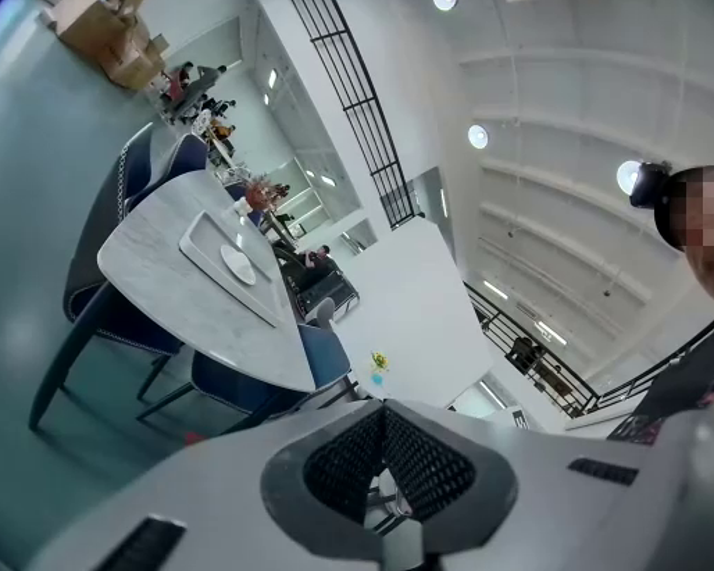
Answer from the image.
Which is closest to the camera between the plate at x=239, y=266 and pixel x=475, y=132? Don't guess: give "N/A" if it isn't shown.
=> The plate at x=239, y=266
Which of these two is further from the camera: pixel x=246, y=157, pixel x=417, y=110?
=> Pixel x=246, y=157
